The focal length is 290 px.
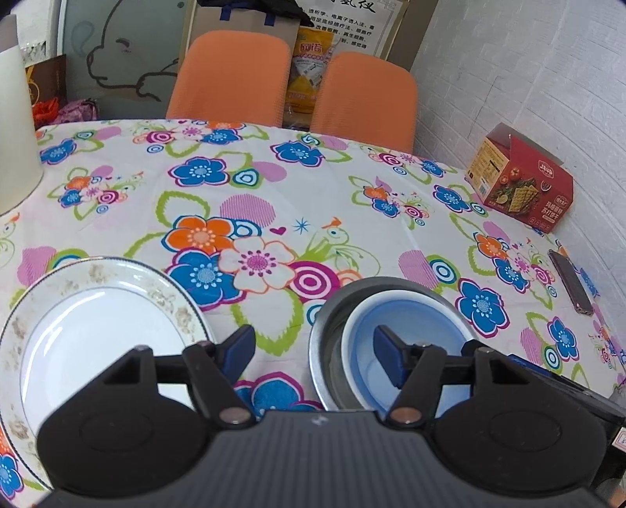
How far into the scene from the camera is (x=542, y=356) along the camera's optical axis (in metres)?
0.276

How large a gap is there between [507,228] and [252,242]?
470 millimetres

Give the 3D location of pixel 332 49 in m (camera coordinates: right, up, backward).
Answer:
(0.041, 0.966, -1.078)

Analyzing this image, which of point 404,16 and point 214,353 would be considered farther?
point 404,16

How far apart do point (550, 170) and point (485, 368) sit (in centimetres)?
61.1

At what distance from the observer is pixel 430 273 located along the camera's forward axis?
0.322 m

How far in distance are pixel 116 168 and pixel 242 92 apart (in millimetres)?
588

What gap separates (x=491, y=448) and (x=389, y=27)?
1510 mm

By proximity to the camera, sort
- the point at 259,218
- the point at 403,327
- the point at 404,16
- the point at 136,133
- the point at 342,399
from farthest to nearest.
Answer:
the point at 404,16
the point at 136,133
the point at 259,218
the point at 403,327
the point at 342,399

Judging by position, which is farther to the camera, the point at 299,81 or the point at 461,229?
the point at 299,81

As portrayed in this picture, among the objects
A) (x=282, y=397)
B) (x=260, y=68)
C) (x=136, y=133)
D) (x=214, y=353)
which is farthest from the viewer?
(x=260, y=68)

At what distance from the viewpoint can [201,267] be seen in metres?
0.245

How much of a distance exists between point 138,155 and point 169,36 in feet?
3.787

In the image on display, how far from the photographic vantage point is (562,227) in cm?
51.9

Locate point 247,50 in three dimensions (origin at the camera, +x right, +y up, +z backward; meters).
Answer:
(-0.227, 0.633, -0.690)

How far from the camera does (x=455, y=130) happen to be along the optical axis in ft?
2.969

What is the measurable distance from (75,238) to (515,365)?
1.159ft

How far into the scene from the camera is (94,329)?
0.159 m

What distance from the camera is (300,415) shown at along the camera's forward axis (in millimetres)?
60

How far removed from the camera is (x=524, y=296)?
0.346 m

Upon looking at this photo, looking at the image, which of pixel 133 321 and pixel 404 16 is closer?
pixel 133 321

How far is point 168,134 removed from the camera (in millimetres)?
393

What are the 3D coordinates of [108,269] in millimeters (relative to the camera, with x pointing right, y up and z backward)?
(-160, -7, -174)
